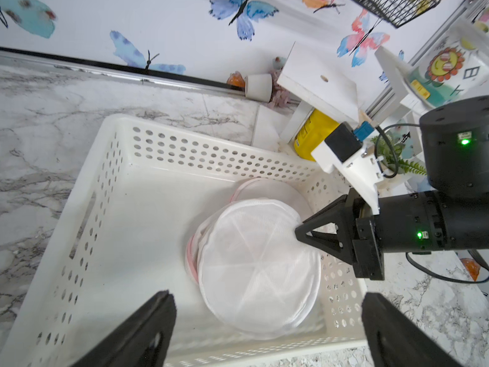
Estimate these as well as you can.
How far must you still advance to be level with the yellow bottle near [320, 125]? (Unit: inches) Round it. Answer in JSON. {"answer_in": 13}
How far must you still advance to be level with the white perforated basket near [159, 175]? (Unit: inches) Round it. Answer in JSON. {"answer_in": 9}
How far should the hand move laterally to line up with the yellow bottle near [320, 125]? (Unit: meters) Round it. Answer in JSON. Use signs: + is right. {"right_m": 0.10}
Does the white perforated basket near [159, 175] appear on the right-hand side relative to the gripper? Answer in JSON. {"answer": false}
